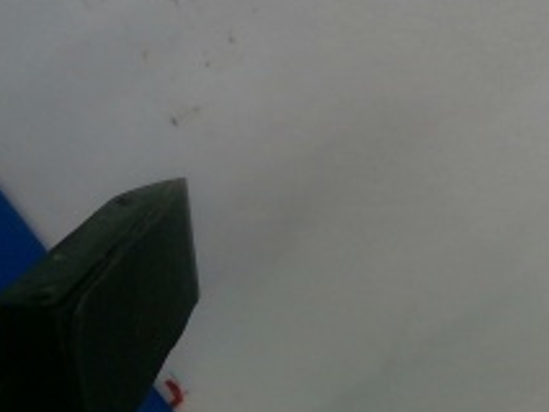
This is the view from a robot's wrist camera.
At what distance from the camera does point [493, 209] appear?
a. 108 centimetres b. 18 centimetres c. 59 centimetres d. 33 centimetres
b. 18 centimetres
quick q: point [310, 75] under 40 centimetres from the cam?
a. No b. Yes
b. Yes
What's the depth of point [184, 171] in this frame?
a. 6 centimetres b. 3 centimetres c. 10 centimetres d. 19 centimetres
d. 19 centimetres
What's the spatial distance between point [434, 160] and point [310, 75]?
a. 7 centimetres b. 3 centimetres c. 5 centimetres
c. 5 centimetres
Is the gap between the camera and point [434, 160] smaller than 7.4 centimetres?
a. No b. Yes
a. No
Give the depth of point [204, 19] relative to the camera.
a. 11 centimetres b. 18 centimetres
b. 18 centimetres
What is the depth value of point [202, 233]?
a. 19 centimetres b. 9 centimetres c. 13 centimetres
a. 19 centimetres
